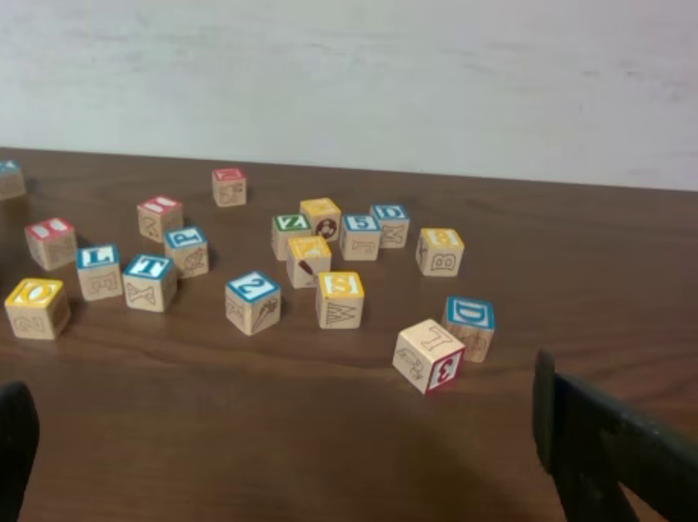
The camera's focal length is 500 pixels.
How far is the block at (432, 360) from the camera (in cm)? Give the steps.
True span: about 4.5 cm
Edge pixels: (400, 333), (454, 378)
Span in pixels = sqrt((454 - 400)^2 + (378 - 333)^2) = 70 px
Distance = focal length * true span / span in pixels = 500 * 4.5 / 70 = 32.1 cm
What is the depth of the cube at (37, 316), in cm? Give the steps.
True span: about 4.1 cm
Edge pixels: (37, 279), (37, 338)
Span in pixels = 338 - 279 = 59 px
Distance = focal length * true span / span in pixels = 500 * 4.1 / 59 = 34.7 cm
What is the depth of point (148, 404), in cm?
29.7
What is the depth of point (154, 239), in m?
0.450
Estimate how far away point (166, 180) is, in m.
0.563
